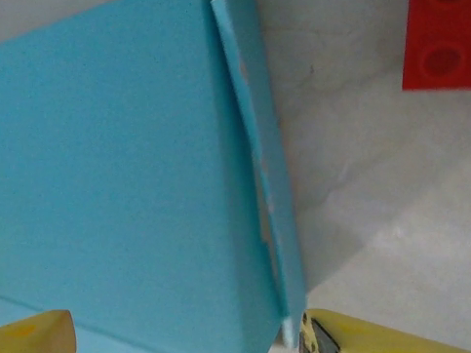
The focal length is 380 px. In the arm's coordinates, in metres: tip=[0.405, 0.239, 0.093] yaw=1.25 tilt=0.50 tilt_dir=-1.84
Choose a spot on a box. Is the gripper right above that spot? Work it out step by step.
Box: pixel (98, 175)
Going straight down, the gripper lands at: (248, 238)
Gap right in the image ≈ -0.063 m
Gap up in the image ≈ 0.009 m
Image right, in the arm's axes = (cos(yaw), sin(yaw)) = (cos(1.25), sin(1.25)) = (0.315, 0.949)
Image up, in the arm's axes = (-sin(yaw), cos(yaw)) = (-0.949, 0.315)
Move = gap right × image right + gap up × image up = -0.063 × (0.315, 0.949) + 0.009 × (-0.949, 0.315) = (-0.028, -0.057) m
New position = tip + move = (0.405, 0.239) + (-0.028, -0.057) = (0.377, 0.182) m
Distance to move = √((-0.028)² + (-0.057)²) = 0.064 m
Lined up (within 0.02 m)? 0.064 ≥ 0.02, so no
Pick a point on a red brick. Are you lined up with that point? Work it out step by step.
Red brick: pixel (450, 19)
Going straight down, the gripper lands at: (248, 238)
Gap right in the image ≈ 0.040 m
Gap up in the image ≈ 0.067 m
Image right, in the arm's axes = (cos(yaw), sin(yaw)) = (cos(1.25), sin(1.25)) = (0.315, 0.949)
Image up, in the arm's axes = (-sin(yaw), cos(yaw)) = (-0.949, 0.315)
Move = gap right × image right + gap up × image up = 0.040 × (0.315, 0.949) + 0.067 × (-0.949, 0.315) = (-0.051, 0.059) m
New position = tip + move = (0.405, 0.239) + (-0.051, 0.059) = (0.354, 0.298) m
Distance to move = √((-0.051)² + 0.059²) = 0.078 m
Lined up (within 0.02 m)? 0.078 ≥ 0.02, so no
